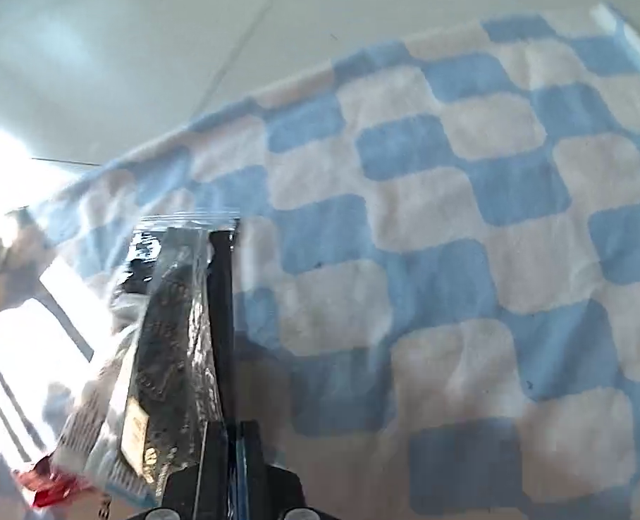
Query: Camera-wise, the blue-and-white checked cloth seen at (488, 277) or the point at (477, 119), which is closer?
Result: The blue-and-white checked cloth seen at (488, 277)
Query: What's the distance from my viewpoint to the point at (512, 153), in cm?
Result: Approx. 24.5cm
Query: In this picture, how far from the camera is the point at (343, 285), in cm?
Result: Approx. 23.6cm
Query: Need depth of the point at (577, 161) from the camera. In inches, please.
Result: Approx. 9.3in
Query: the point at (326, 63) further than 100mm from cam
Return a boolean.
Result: True
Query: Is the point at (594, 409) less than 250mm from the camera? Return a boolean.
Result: True
